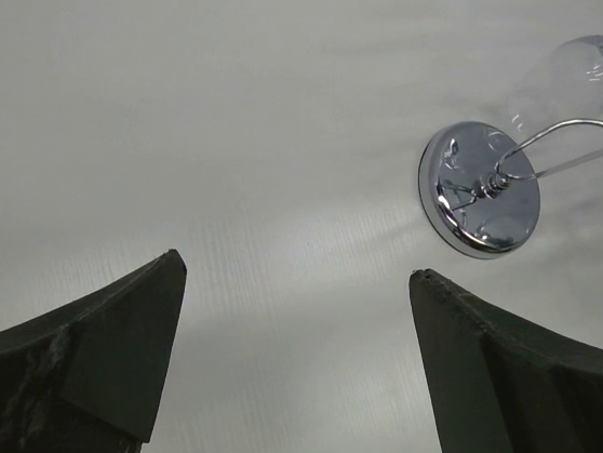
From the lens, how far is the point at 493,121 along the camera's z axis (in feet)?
1.581

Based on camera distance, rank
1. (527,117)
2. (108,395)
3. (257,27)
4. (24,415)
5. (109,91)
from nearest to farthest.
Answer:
(24,415) → (108,395) → (109,91) → (257,27) → (527,117)

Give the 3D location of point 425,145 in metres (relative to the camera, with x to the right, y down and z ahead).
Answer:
(0.131, -0.085, 0.442)

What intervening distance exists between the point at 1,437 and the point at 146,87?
338 millimetres

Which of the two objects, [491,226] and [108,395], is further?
[491,226]

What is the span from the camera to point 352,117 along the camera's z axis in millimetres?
421

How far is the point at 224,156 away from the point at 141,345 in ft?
0.868

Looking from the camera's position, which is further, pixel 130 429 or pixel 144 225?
pixel 144 225

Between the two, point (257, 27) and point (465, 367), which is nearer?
point (465, 367)

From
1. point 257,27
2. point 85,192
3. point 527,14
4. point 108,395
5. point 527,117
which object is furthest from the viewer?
point 527,14

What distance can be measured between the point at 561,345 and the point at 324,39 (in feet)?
1.361

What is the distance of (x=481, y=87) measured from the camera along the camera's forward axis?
48.7cm

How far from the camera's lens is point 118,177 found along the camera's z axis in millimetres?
338

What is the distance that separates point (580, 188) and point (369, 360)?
1.162ft

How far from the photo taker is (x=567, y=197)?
494 mm

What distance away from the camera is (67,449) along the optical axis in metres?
0.089

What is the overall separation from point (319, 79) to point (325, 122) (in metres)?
0.046

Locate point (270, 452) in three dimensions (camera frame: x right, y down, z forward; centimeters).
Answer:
(-2.4, 17.6, 32.9)

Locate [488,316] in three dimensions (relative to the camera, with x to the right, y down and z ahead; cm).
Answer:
(4.2, 2.0, 9.3)

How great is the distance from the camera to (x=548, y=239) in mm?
469

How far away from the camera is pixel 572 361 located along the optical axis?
6.5 centimetres

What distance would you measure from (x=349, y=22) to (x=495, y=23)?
0.210 m

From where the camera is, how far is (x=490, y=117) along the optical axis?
0.481 metres
